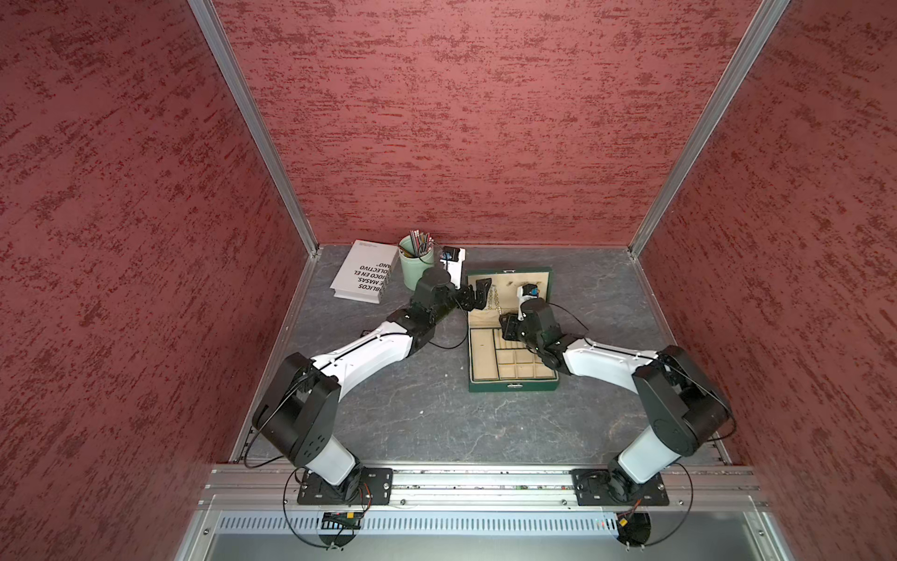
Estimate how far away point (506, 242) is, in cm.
126.4
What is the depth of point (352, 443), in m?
0.815
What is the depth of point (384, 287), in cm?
109.0
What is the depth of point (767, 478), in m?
0.741
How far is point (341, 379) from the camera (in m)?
0.472
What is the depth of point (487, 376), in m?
0.867
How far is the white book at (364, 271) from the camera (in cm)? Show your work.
Physical size ≈ 16.4 cm
Endpoints: (342, 263), (387, 279)
Apparent size = √((387 - 342)² + (279 - 263)²) = 48 px
Focal length ≈ 340 px
Depth = focal length · physical size / apparent size = 340 · 16.4 / 48 = 116.2 cm
